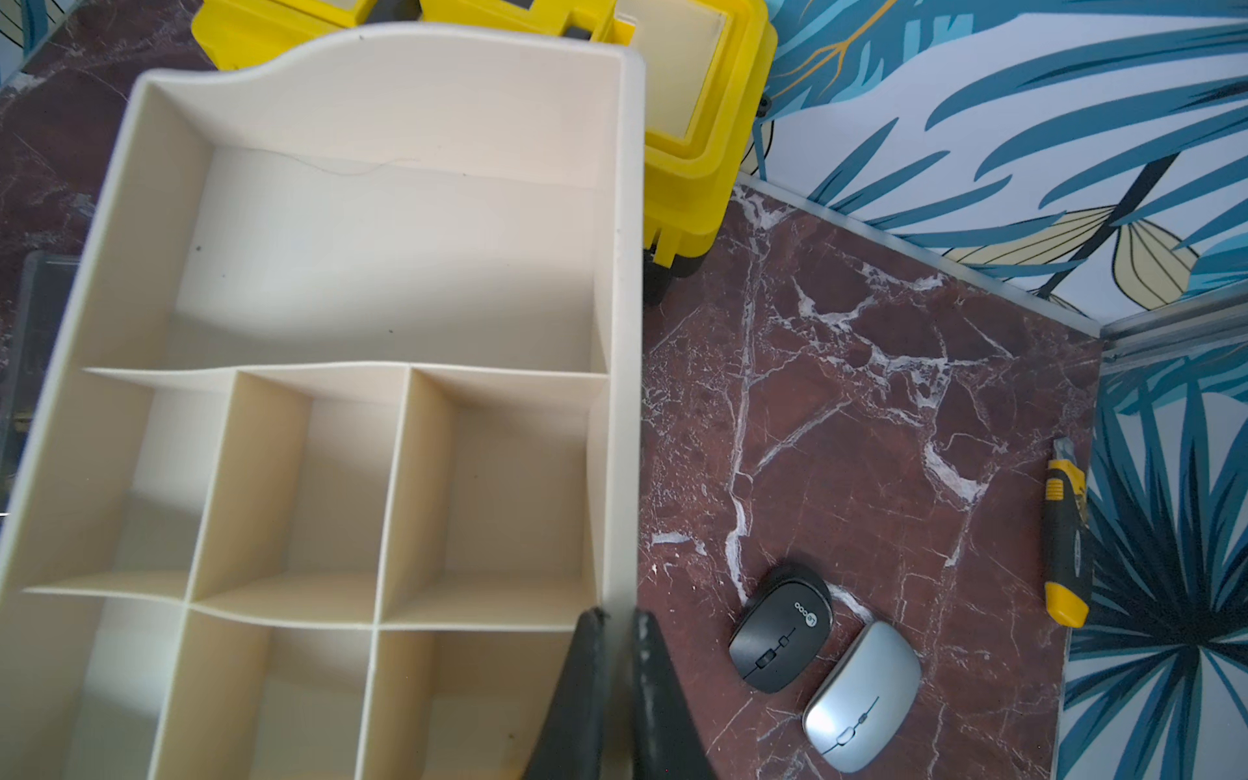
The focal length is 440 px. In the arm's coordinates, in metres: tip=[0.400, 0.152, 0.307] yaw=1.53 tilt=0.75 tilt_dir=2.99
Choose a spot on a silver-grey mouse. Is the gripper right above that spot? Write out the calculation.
Silver-grey mouse: pixel (861, 695)
Going straight down, the gripper lands at: (579, 550)
Offset right in the picture ≈ 0.227 m
Offset up in the picture ≈ -0.100 m
Picture right, in the arm's axes = (cos(yaw), sin(yaw)) = (cos(1.53), sin(1.53)) = (0.041, 0.999)
Picture up, in the arm's axes = (-sin(yaw), cos(yaw)) = (-0.999, 0.041)
Move = offset right · picture right + offset up · picture up = 0.227 · (0.041, 0.999) + (-0.100) · (-0.999, 0.041) = (0.109, 0.223) m
Target = tip + move = (0.400, 0.152) + (0.109, 0.223) = (0.509, 0.375) m
Length of the move = √(0.109² + 0.223²) = 0.248 m
Lined up (within 0.02 m)? 0.248 ≥ 0.02, so no
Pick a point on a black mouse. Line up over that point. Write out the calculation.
Black mouse: pixel (780, 627)
Going straight down, the gripper lands at: (579, 550)
Offset right in the picture ≈ 0.162 m
Offset up in the picture ≈ -0.052 m
Picture right, in the arm's axes = (cos(yaw), sin(yaw)) = (cos(1.53), sin(1.53)) = (0.041, 0.999)
Picture up, in the arm's axes = (-sin(yaw), cos(yaw)) = (-0.999, 0.041)
Move = offset right · picture right + offset up · picture up = 0.162 · (0.041, 0.999) + (-0.052) · (-0.999, 0.041) = (0.059, 0.160) m
Target = tip + move = (0.400, 0.152) + (0.059, 0.160) = (0.459, 0.312) m
Length of the move = √(0.059² + 0.160²) = 0.171 m
Already lined up (within 0.02 m)? 0.171 ≥ 0.02, so no
